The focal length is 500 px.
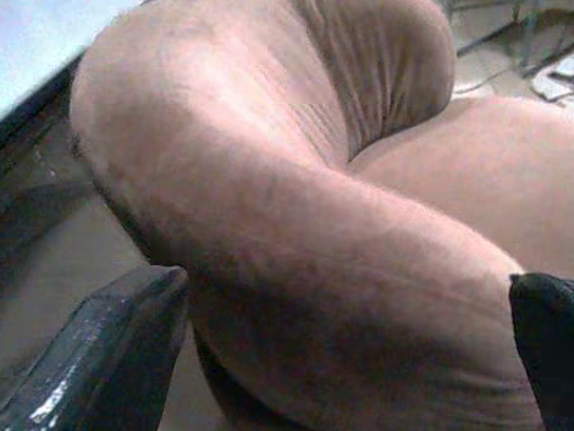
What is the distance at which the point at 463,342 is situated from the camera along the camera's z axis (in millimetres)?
335

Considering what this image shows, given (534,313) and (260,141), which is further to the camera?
(260,141)

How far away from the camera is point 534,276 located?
9.5 centimetres

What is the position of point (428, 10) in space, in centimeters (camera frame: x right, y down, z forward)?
(25.0, -36.2, 88.8)

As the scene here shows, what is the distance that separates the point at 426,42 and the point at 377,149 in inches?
8.15

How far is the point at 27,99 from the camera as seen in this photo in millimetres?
511

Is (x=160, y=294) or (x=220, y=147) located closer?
(x=160, y=294)

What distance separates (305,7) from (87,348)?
0.835 m

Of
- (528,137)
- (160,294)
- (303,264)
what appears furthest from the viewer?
(528,137)

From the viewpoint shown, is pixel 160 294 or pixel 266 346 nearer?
pixel 160 294

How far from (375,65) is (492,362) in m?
0.648

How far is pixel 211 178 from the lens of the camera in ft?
1.239

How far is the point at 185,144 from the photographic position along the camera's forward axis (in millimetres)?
406

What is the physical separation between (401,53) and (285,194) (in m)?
0.622

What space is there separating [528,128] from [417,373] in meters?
0.587

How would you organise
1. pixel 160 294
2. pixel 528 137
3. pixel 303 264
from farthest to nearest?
pixel 528 137
pixel 303 264
pixel 160 294

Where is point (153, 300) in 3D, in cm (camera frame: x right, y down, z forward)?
(-2.2, 1.4, 8.2)

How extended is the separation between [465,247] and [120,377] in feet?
1.071

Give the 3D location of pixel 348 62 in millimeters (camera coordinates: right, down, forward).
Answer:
(105, -258, 857)

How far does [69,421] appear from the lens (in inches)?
2.36

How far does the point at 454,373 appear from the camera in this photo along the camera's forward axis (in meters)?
0.362

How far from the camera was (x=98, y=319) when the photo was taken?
2.84 inches

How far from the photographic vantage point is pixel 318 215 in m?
0.353
